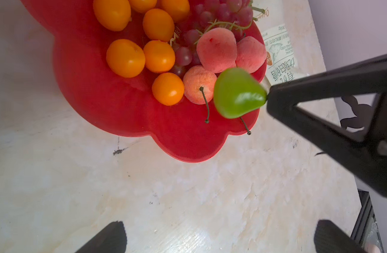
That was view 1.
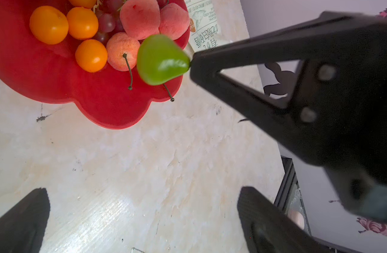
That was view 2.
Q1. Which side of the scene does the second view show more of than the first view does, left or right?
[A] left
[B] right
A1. B

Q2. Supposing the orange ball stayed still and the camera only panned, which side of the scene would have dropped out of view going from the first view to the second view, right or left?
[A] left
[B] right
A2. A

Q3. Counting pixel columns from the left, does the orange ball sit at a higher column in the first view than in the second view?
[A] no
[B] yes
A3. B

